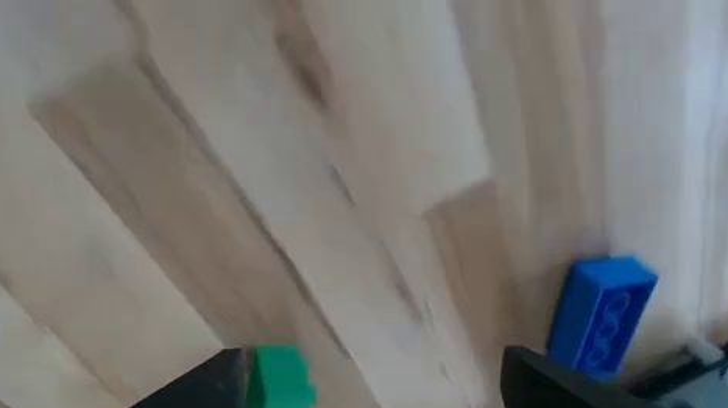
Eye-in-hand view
Q1. Measuring distance in pixels from the image's bottom edge, which of the blue block near [610, 282] or the green block near [281, 396] is farther?
A1. the blue block

Q2. Splitting the image with a vertical line between the blue block near [610, 282] and the green block near [281, 396], is the blue block near [610, 282] in the left or right part?
A2. right

Q3. Trimming the picture from its right side, which would disappear sooner: the blue block near [610, 282] or the green block near [281, 396]?
A3. the blue block

